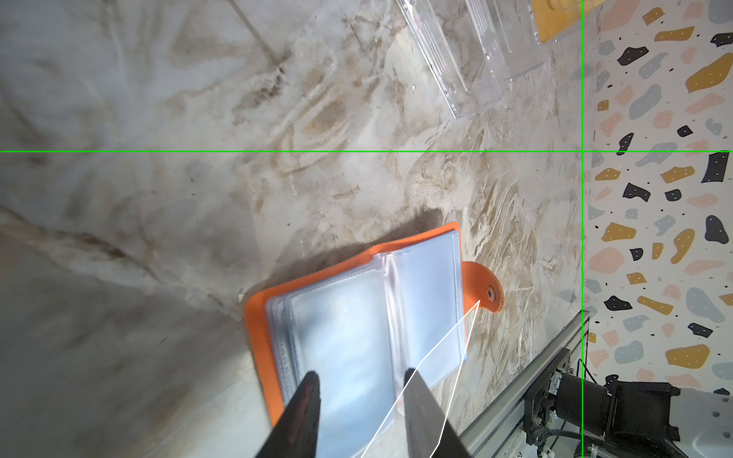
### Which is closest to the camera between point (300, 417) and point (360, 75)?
point (300, 417)

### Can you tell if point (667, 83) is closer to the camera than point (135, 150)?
no

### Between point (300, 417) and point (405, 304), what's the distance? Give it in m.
0.082

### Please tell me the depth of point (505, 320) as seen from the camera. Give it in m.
0.291

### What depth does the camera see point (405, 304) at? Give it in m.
0.141

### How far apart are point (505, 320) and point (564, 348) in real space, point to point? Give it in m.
0.263

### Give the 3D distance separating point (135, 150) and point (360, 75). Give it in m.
0.108

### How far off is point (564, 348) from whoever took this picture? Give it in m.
0.448

